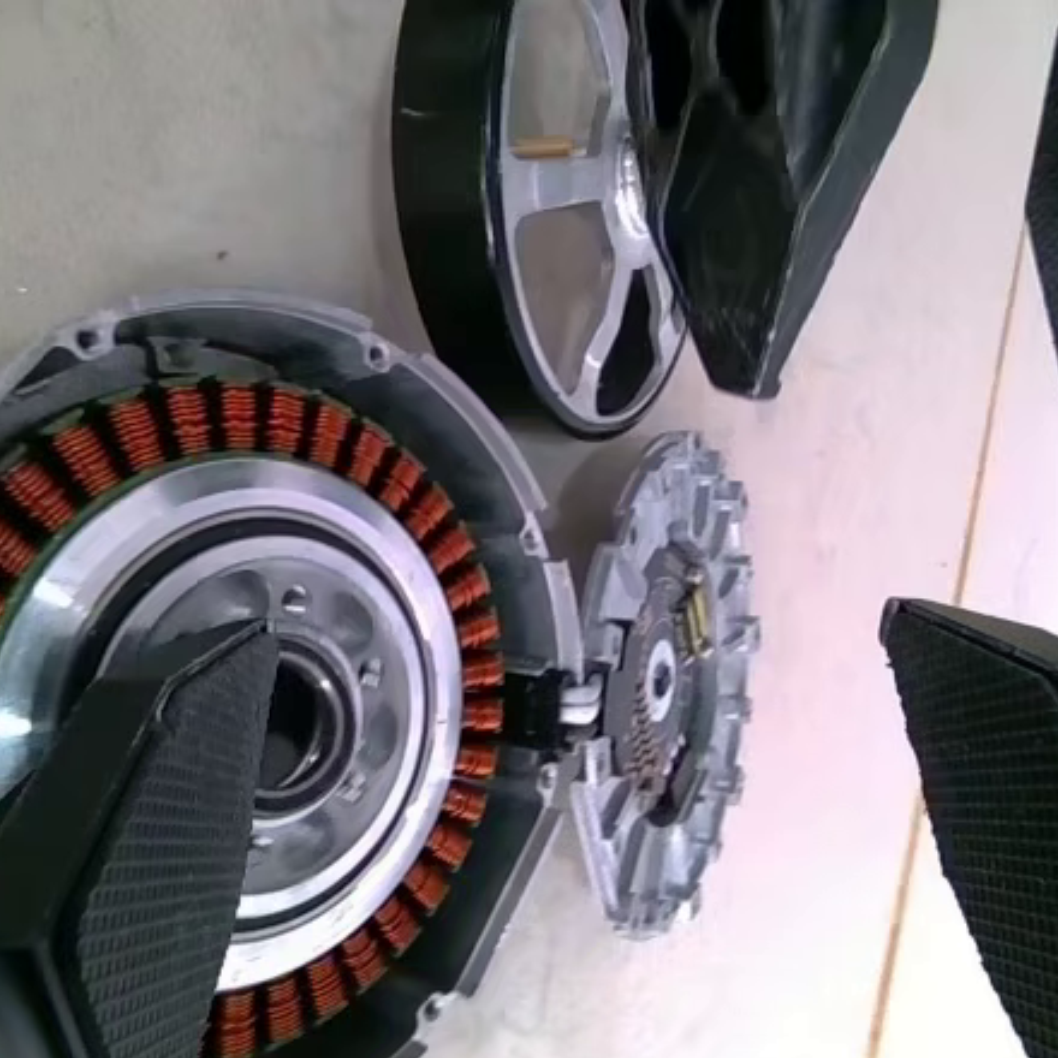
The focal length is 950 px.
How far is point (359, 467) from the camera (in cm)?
12.3
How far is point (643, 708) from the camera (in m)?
0.185
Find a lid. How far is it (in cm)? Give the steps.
Pixel: (674, 636)
Edges: (651, 935), (682, 433)
Size in pixels = √((682 − 651)² + (935 − 433)²) = 503 px
True size ≈ 10.1 cm
Depth = focal length × true size ÷ size in pixels = 950 × 10.1 ÷ 503 = 19.1 cm
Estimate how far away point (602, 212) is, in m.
0.167
